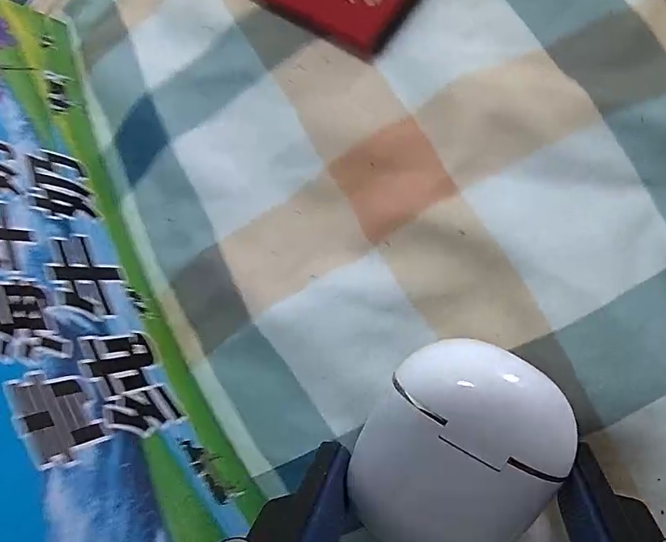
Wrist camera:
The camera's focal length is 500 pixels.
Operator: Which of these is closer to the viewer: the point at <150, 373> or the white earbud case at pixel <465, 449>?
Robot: The white earbud case at pixel <465, 449> is nearer.
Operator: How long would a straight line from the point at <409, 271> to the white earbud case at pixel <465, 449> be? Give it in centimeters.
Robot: ~6 cm
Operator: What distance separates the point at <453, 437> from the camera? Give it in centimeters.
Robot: The point at <453, 437> sits about 10 cm away.
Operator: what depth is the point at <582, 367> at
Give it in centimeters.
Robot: Around 12 cm.
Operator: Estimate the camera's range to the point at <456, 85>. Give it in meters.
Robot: Somewhere near 0.14 m.
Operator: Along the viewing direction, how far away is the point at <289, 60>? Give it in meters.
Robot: Estimated at 0.16 m.
